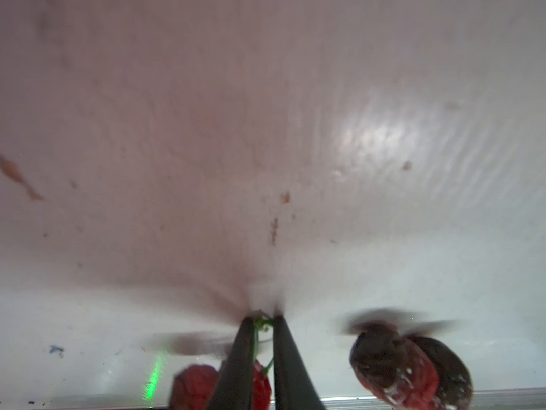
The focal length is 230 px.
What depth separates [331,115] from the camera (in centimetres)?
4.1

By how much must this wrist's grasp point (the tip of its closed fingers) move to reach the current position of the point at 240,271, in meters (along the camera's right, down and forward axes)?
(-0.005, -0.030, -0.023)

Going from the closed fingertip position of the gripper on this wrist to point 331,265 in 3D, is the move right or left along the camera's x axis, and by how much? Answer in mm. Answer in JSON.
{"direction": "right", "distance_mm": 23}

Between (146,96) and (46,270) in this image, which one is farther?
(46,270)

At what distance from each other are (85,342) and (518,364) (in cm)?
25.1

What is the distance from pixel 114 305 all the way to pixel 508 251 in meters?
0.13

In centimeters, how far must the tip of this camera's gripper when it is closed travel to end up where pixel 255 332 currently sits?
0.2

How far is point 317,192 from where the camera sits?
52 mm

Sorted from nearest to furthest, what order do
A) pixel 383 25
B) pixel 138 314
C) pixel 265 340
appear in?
1. pixel 383 25
2. pixel 138 314
3. pixel 265 340

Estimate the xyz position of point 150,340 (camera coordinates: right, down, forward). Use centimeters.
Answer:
(-5.7, 5.9, 10.5)

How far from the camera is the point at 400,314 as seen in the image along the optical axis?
0.320ft

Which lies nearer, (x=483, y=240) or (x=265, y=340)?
(x=483, y=240)

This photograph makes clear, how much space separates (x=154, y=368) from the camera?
133 mm

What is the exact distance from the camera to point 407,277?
78 mm

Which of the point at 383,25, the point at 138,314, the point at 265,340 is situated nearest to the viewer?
the point at 383,25

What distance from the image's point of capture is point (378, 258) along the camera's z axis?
70mm

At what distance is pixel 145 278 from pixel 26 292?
0.139 feet

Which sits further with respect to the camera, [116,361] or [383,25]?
[116,361]

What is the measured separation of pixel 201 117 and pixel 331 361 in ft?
0.48

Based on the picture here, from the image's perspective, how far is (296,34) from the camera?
0.03 metres

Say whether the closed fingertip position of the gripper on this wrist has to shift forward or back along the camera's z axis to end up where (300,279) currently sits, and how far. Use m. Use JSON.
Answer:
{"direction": "back", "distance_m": 0.018}

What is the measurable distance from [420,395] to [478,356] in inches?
3.27

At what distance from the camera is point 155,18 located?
30mm

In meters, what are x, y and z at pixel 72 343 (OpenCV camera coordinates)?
(-0.094, 0.061, 0.103)

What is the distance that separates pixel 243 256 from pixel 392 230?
41 mm

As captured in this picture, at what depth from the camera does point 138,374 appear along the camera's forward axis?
14.1cm

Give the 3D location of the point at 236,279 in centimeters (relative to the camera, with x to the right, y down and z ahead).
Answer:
(-1.2, 2.3, 7.4)
